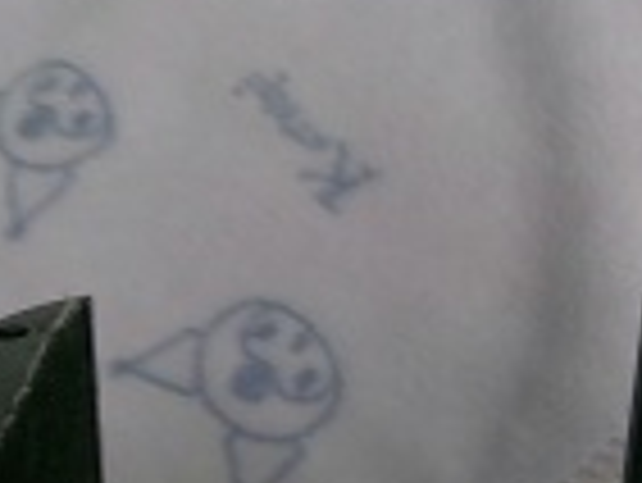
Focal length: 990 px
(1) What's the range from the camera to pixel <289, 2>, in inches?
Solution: Roughly 6.2 inches from the viewpoint.
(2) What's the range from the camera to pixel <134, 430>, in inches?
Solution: Roughly 4.9 inches from the viewpoint.
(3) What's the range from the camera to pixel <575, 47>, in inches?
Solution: Roughly 6.0 inches from the viewpoint.
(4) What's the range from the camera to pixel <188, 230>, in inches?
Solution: Roughly 5.5 inches from the viewpoint.
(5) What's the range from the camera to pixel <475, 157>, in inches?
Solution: Roughly 5.6 inches from the viewpoint.
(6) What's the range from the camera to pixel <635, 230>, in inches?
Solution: Roughly 5.4 inches from the viewpoint.
